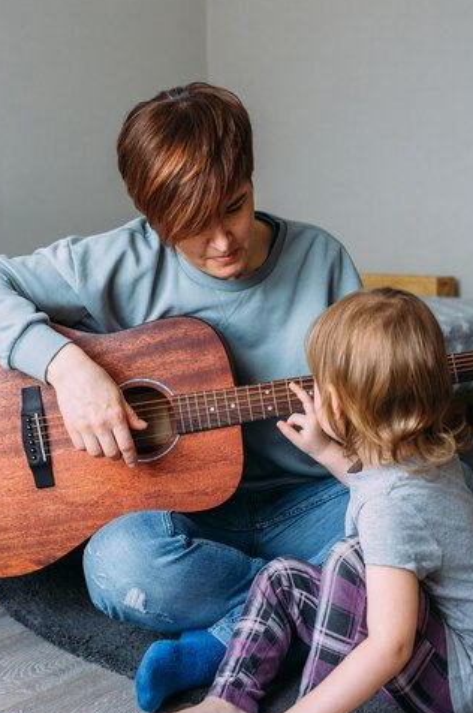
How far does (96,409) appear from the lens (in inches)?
48.2

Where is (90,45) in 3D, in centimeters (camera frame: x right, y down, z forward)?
(-60, -128, 365)

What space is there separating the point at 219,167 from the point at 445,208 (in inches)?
94.8

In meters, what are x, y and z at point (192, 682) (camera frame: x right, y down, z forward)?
(-0.06, 0.43, 1.18)

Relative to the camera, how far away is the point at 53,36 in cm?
350

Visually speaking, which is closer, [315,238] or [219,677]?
[219,677]

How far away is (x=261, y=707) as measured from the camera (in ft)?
3.72

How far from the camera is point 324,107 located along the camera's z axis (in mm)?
3760

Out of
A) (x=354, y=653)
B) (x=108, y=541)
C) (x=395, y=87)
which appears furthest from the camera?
(x=395, y=87)

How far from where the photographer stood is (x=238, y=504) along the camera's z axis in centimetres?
138

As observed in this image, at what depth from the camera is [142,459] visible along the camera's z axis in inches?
50.5

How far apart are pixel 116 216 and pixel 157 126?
2.73m

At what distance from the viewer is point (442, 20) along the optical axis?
3316 millimetres

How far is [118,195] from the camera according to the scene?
3.87 m

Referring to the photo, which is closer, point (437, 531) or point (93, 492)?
point (437, 531)

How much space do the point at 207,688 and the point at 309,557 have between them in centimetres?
24

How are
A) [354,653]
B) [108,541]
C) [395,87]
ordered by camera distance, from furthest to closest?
[395,87] > [108,541] > [354,653]

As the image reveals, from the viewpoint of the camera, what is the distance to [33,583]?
58.8 inches

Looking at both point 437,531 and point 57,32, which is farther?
point 57,32

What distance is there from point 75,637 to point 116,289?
1.73 feet

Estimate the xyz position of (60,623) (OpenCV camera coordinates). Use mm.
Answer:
(-270, 410, 1375)

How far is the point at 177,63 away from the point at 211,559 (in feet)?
10.7

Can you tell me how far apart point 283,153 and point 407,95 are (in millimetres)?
687
